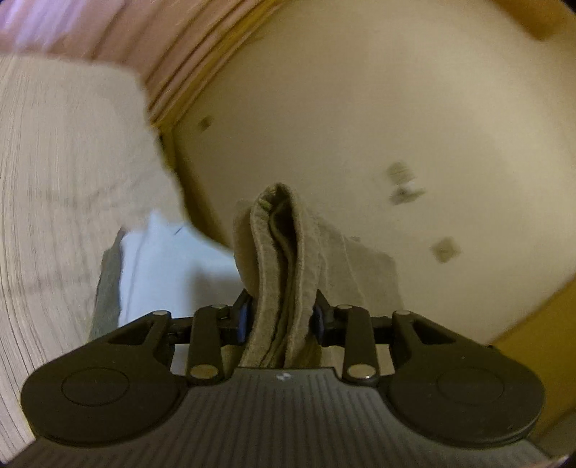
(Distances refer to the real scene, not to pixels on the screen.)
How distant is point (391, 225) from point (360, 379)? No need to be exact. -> 43in
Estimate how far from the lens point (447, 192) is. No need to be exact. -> 37in
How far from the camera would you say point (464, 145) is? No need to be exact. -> 35in
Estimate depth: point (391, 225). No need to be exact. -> 42in
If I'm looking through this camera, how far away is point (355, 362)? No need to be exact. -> 3in
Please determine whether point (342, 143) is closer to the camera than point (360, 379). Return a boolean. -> false
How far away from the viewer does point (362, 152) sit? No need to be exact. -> 42in
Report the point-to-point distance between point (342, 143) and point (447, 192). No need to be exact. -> 20in
